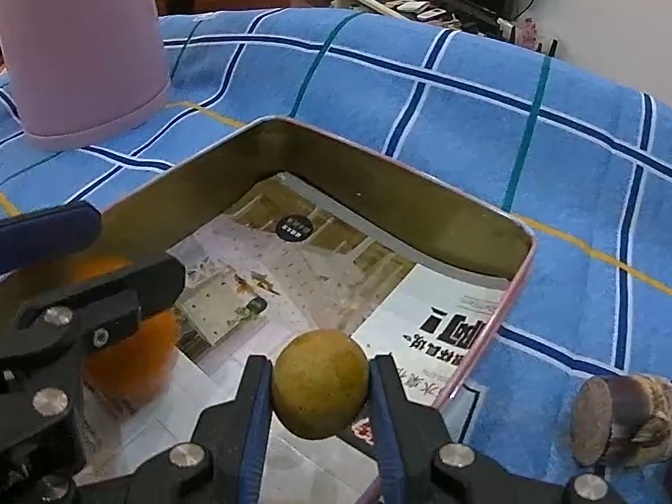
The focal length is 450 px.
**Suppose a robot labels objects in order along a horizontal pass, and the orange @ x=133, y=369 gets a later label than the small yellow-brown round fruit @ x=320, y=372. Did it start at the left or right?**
Right.

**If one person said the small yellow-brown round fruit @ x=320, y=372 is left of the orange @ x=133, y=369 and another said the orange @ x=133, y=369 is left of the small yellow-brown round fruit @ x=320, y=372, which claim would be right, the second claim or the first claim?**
The second claim.

